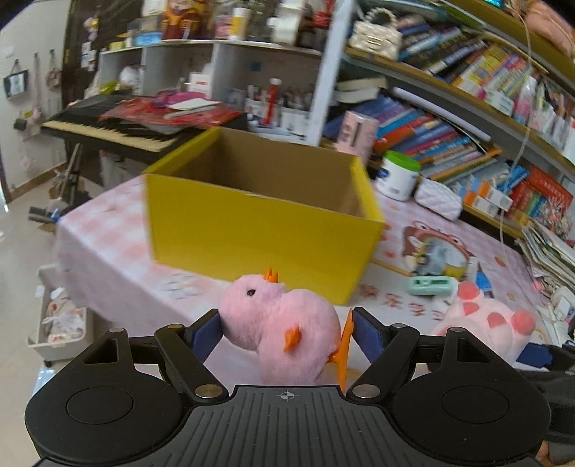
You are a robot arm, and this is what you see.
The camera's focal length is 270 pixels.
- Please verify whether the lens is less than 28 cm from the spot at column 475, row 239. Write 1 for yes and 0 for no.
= 0
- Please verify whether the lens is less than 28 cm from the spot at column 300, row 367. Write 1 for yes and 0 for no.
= 1
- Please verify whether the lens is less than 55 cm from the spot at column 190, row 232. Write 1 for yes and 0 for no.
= 1
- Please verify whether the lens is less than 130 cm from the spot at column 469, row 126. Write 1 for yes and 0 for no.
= 1
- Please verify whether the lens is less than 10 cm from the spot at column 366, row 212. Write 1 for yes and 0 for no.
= 0
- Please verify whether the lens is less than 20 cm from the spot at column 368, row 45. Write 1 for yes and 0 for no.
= 0
